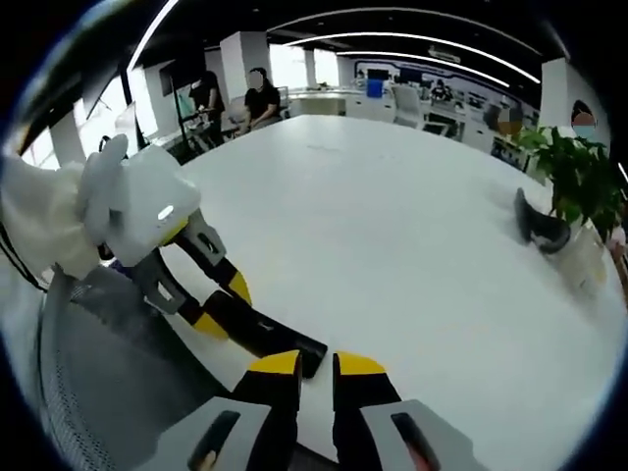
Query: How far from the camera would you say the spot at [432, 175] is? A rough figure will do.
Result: 44 centimeters
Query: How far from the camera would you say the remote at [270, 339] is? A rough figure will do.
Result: 19 centimeters
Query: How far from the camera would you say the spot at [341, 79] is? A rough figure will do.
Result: 387 centimeters
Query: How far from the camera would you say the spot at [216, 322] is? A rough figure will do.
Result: 19 centimeters
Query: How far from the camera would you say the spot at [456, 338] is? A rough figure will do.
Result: 18 centimeters
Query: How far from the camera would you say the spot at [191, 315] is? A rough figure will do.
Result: 17 centimeters
